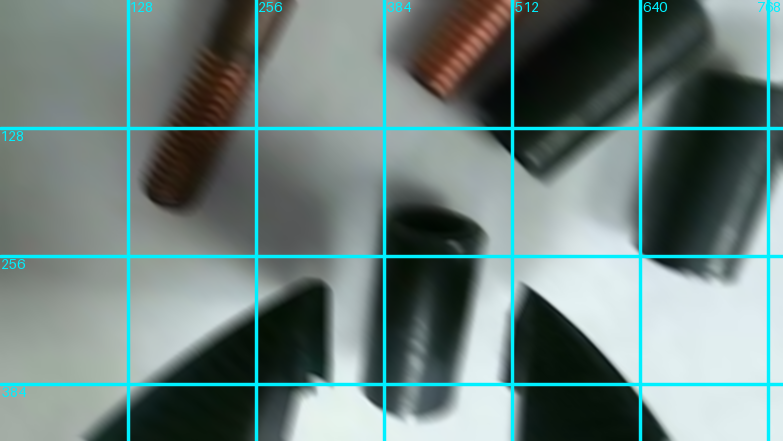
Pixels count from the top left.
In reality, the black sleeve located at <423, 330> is 1.7 centimetres wide.
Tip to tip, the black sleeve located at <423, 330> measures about 3.8 centimetres.
